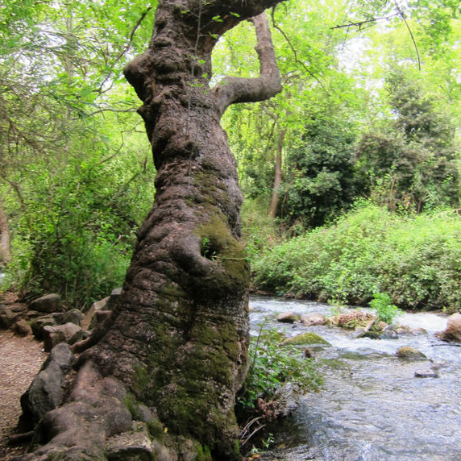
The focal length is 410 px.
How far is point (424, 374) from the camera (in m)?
5.73
